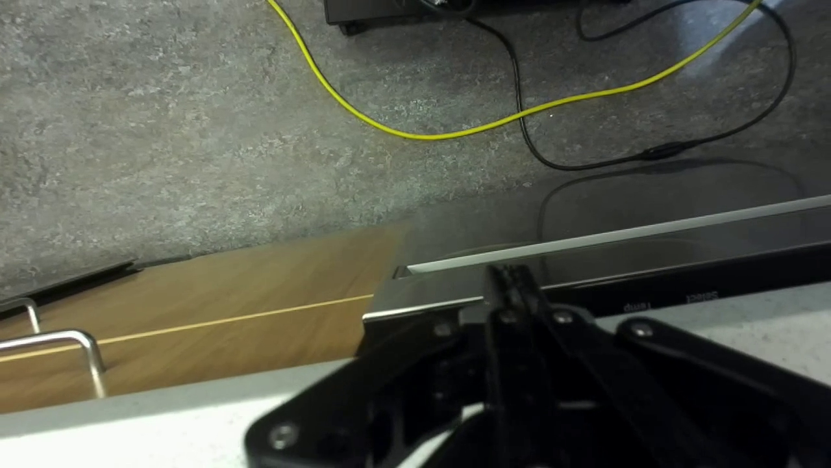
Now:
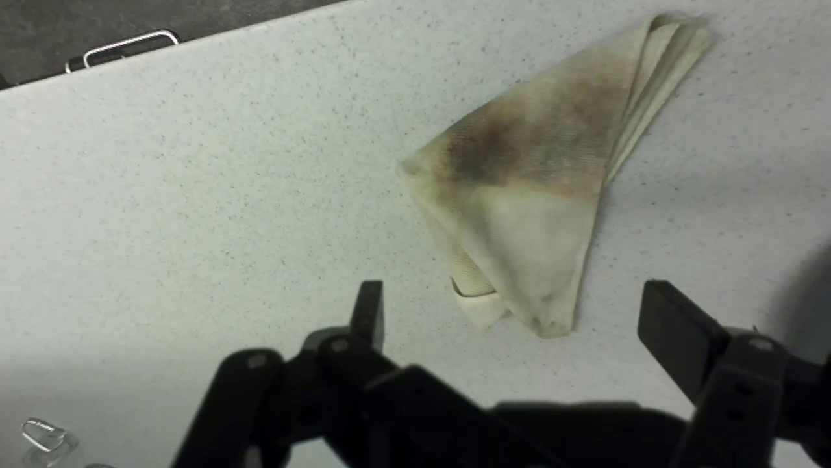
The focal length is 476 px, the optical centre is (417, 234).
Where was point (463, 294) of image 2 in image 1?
out of view
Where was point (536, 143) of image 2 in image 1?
out of view
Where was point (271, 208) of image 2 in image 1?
out of view
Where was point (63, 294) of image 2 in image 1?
out of view
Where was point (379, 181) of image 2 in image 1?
out of view
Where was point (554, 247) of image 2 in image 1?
out of view
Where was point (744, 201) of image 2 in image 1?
out of view
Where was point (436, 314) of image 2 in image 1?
out of view
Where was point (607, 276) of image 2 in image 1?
out of view
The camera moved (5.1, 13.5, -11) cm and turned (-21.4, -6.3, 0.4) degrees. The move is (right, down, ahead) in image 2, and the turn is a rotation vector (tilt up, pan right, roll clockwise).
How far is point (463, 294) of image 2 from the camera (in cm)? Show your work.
In image 1: out of view, so can't triangulate
Estimated depth: about 38.4 cm
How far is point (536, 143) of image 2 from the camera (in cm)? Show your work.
In image 1: out of view, so can't triangulate
Estimated depth: about 31.5 cm
